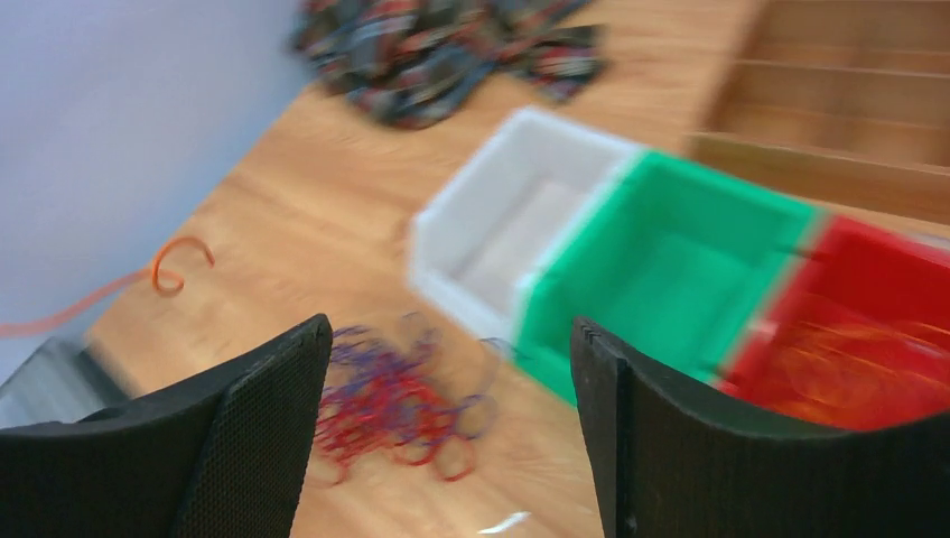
To end up at the red plastic bin located at x=868, y=283, should the white bin located at x=493, y=229 be nudged left or right?
Right
The white bin located at x=493, y=229 is the goal; which way does the red plastic bin located at x=868, y=283 move relative to the camera: farther or closer?
Farther
